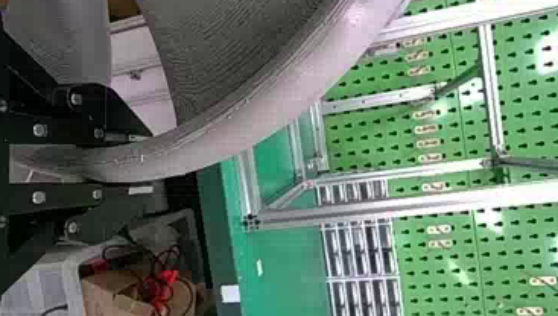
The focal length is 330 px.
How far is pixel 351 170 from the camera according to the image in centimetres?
117.6

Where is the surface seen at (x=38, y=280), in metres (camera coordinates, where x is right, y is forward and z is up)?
(-0.573, 0.778, -0.292)

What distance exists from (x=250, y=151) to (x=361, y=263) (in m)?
0.78

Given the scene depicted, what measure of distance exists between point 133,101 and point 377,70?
31.61 inches

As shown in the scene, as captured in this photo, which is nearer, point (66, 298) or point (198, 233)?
point (66, 298)

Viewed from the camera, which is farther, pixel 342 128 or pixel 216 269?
pixel 342 128

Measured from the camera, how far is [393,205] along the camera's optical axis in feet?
1.16

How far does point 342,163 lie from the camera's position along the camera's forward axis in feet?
3.88

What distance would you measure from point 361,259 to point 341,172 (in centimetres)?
31.5

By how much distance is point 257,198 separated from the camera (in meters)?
0.40

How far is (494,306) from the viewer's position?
108.5 cm

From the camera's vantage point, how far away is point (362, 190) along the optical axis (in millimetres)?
1011

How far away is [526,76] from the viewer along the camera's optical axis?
40.97 inches

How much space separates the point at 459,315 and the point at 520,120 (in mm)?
691

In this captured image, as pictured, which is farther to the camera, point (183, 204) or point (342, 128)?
point (183, 204)

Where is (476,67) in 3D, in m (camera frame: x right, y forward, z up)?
(0.432, 0.709, 0.198)

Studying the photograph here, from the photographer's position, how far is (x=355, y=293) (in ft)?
3.37

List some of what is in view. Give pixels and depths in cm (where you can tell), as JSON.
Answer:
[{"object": "wheel", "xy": [265, 116]}, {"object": "cardboard box", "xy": [117, 304], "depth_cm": 76.5}]
